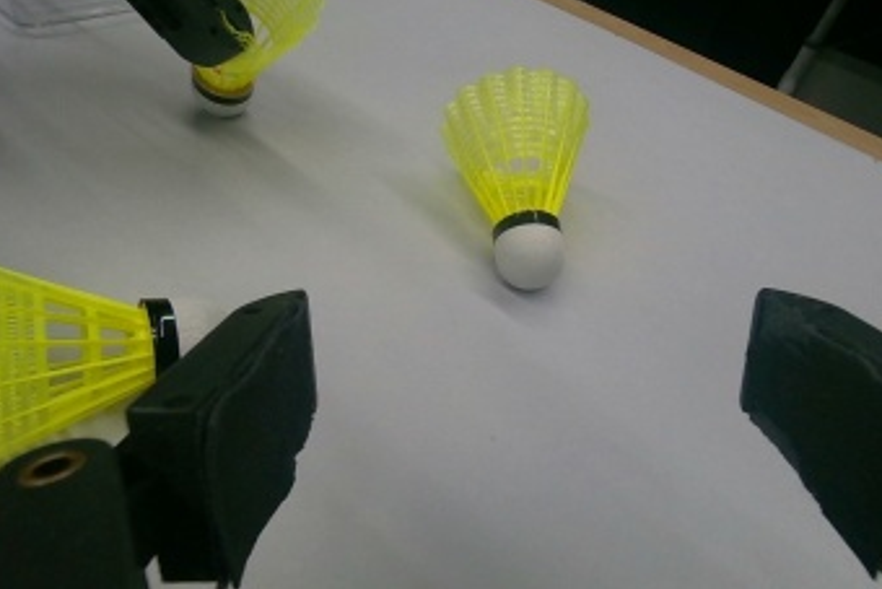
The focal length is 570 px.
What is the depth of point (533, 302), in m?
0.215
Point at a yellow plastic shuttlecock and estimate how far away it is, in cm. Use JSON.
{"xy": [520, 112], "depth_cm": 21.7}
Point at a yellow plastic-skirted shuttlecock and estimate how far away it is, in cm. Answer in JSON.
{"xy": [45, 351], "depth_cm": 12.9}
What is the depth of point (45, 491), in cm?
5.4
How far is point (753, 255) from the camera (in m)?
0.263
